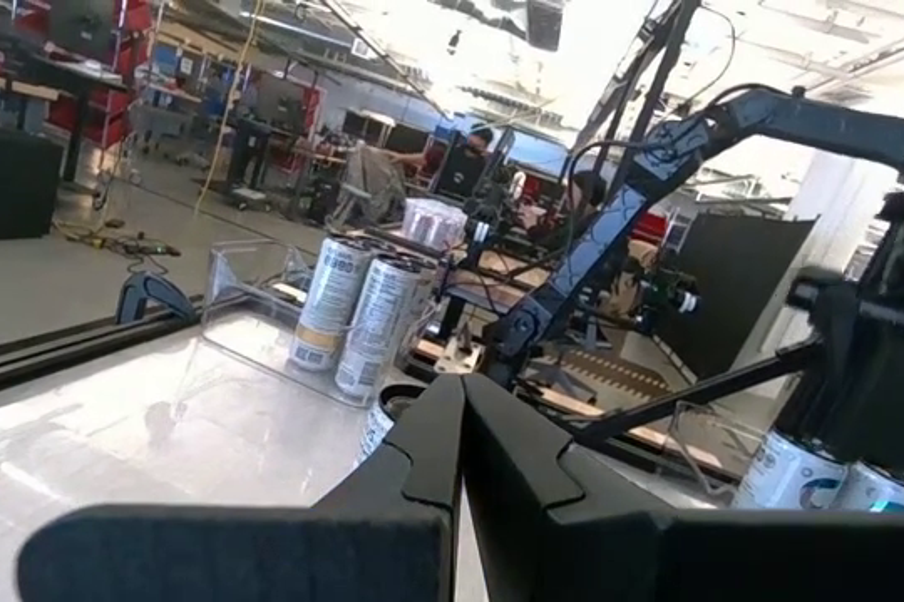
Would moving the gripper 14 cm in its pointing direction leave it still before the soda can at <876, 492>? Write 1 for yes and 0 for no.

1

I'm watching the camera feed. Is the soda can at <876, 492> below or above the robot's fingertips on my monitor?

below

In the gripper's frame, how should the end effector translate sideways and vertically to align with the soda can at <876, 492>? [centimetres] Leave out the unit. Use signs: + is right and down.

(+30.7, +19.3)

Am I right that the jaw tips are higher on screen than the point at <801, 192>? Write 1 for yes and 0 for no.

0

